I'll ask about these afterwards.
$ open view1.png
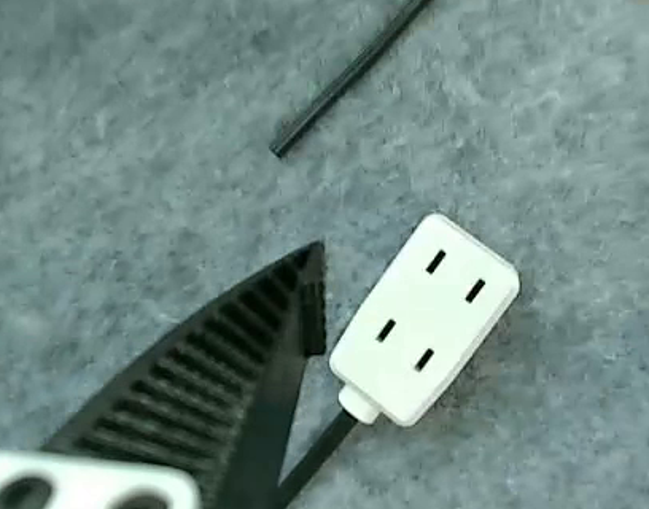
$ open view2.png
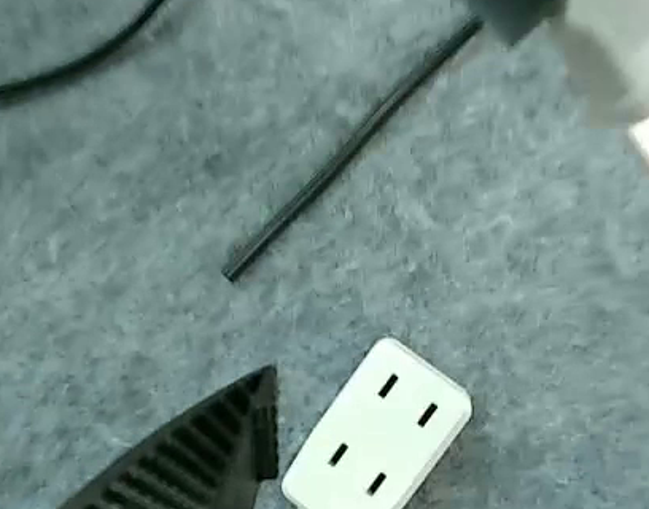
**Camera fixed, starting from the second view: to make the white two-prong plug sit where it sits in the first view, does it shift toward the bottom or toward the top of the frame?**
toward the top

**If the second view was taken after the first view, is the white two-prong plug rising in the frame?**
no

